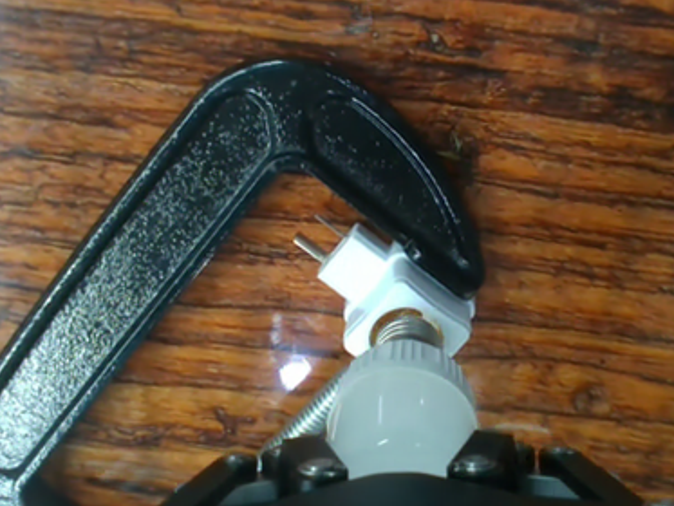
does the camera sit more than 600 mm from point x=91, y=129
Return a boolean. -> False
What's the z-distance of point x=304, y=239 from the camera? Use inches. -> 13.9 in or so.
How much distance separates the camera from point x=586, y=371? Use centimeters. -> It's about 37.3 cm away.
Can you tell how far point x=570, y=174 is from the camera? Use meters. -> That's 0.338 m.
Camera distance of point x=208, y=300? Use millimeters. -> Close to 379 mm.
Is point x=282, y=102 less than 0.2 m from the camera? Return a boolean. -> False
